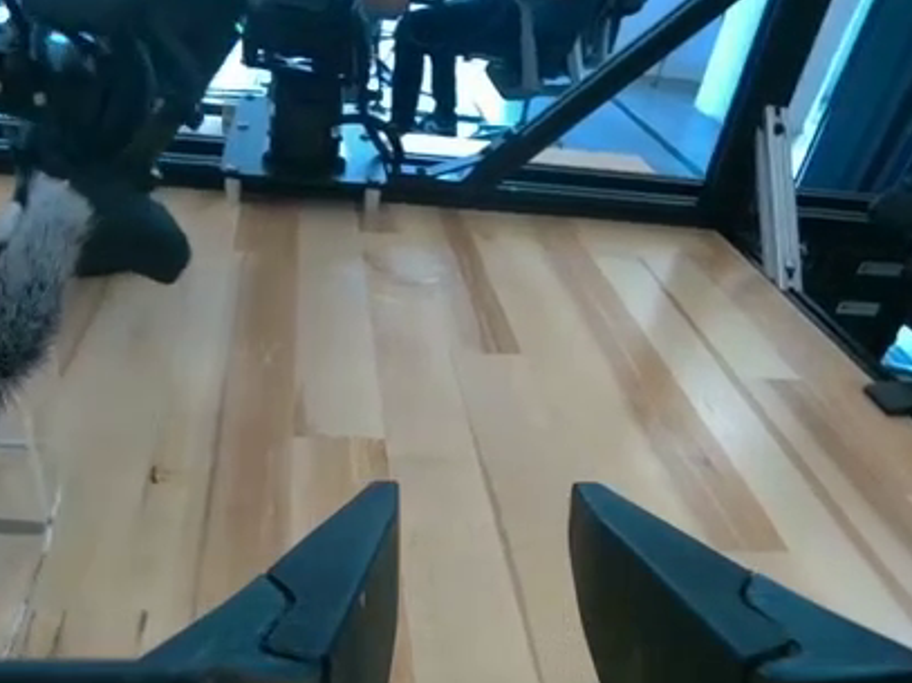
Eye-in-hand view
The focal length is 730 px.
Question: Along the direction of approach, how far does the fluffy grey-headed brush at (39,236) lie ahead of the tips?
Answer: about 10.4 cm

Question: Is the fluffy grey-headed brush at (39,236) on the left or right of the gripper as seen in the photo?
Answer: left

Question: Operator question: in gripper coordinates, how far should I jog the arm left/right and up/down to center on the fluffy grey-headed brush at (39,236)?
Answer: 11.6 cm to the left, 2.8 cm up

